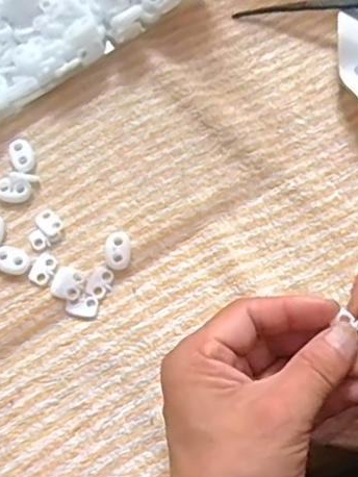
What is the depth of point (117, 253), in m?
0.35
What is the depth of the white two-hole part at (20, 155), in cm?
37.5
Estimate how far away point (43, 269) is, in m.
0.35
